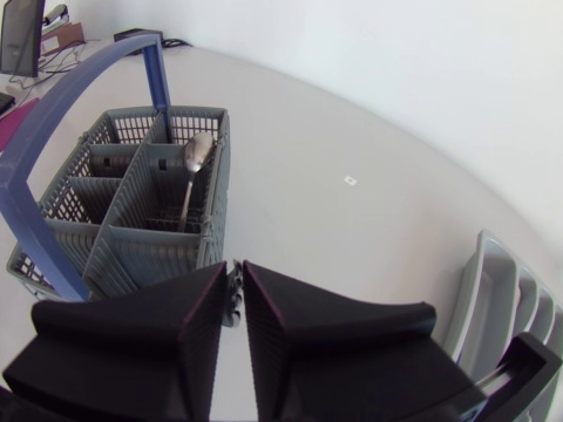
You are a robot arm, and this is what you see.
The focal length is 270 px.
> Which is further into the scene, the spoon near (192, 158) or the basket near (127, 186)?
The spoon
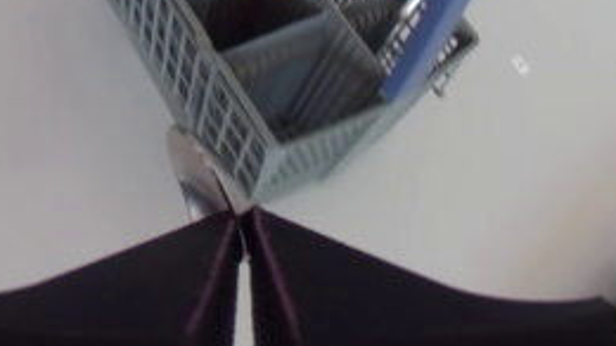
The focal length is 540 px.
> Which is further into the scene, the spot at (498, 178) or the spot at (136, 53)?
The spot at (498, 178)
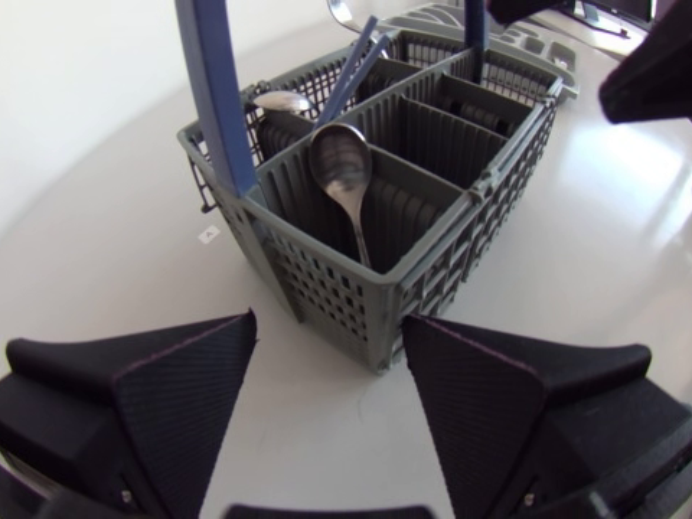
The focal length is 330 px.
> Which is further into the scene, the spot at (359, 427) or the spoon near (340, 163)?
The spot at (359, 427)
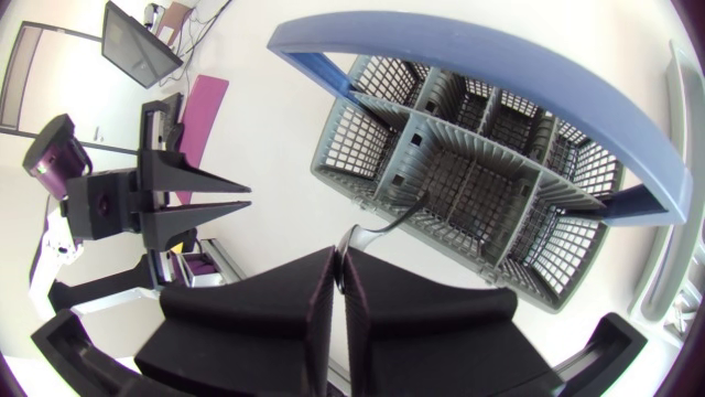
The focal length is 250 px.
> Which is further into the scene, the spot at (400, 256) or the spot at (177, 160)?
The spot at (400, 256)
